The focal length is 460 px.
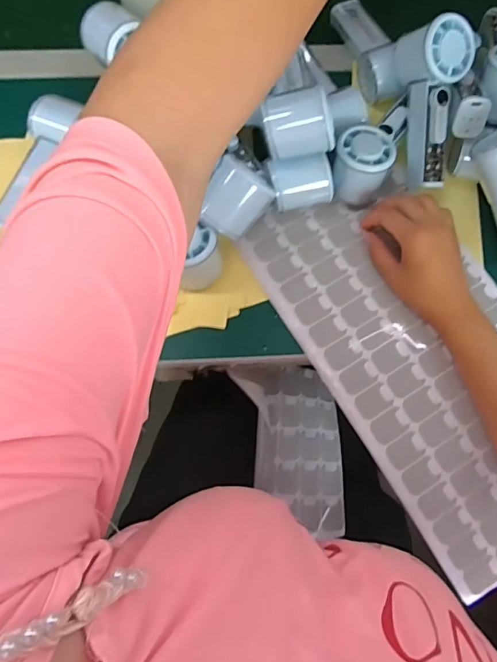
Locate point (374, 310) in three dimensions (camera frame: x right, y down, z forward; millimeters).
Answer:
(126, -21, 442)

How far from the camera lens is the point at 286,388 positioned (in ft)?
1.862

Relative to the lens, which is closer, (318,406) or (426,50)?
(426,50)

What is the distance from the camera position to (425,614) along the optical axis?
0.272 m

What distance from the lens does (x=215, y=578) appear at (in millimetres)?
227

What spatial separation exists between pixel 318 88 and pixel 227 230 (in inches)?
5.82

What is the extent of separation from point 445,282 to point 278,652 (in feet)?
0.986

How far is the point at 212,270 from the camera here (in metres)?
0.470

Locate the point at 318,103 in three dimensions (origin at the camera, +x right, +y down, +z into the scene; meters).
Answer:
(0.062, -0.201, 0.391)

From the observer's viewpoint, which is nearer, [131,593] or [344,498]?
[131,593]

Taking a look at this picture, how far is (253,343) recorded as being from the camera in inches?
18.16

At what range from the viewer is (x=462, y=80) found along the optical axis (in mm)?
415

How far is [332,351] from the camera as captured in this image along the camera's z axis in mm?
436

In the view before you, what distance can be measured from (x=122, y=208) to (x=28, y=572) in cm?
13.9

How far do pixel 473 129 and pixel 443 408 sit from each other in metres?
0.271

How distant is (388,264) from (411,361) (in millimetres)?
95

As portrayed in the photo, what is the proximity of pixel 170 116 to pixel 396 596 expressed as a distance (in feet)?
0.991

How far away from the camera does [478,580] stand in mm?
410

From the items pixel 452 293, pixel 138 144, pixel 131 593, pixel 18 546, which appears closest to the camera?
pixel 18 546

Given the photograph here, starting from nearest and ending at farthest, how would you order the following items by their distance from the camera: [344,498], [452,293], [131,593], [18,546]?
[18,546]
[131,593]
[452,293]
[344,498]

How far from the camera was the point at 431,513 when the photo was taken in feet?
1.347

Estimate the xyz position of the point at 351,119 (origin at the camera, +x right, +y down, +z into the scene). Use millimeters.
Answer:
(104, -211, 437)

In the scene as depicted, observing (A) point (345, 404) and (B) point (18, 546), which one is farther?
(A) point (345, 404)
